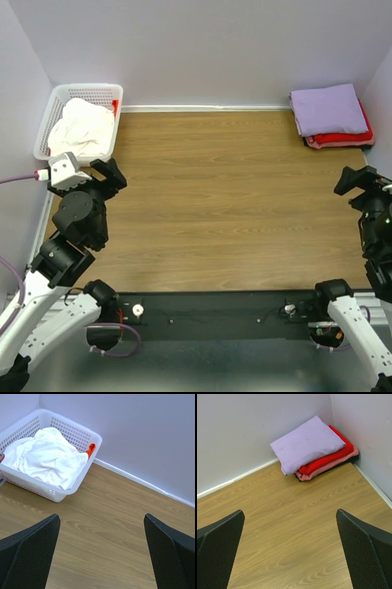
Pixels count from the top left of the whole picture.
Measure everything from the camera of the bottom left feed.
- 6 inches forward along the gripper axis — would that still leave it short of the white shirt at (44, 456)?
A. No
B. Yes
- B
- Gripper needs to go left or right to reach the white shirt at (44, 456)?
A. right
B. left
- B
